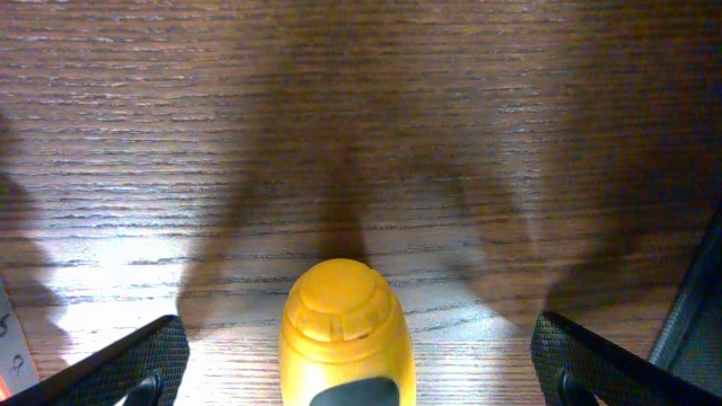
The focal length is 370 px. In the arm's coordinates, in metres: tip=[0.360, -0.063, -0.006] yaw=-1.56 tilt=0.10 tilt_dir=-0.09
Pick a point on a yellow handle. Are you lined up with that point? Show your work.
Yellow handle: pixel (342, 321)
Where the gripper would land: (358, 321)
Error right in the image: about -0.004 m
Error up in the image: about 0.021 m
Image right, in the arm's axes = (cos(yaw), sin(yaw)) = (cos(-1.56), sin(-1.56)) = (0.011, -1.000)
Image up, in the arm's axes = (-sin(yaw), cos(yaw)) = (1.000, 0.011)
Move = error right * image right + error up * image up = -0.004 * (0.011, -1.000) + 0.021 * (1.000, 0.011) = (0.021, 0.004) m
New position = tip + move = (0.360, -0.063) + (0.021, 0.004) = (0.381, -0.059) m
Distance to move = sqrt(0.021^2 + 0.004^2) = 0.021 m
Lined up (within 0.02 m)? 0.021 >= 0.02, so no
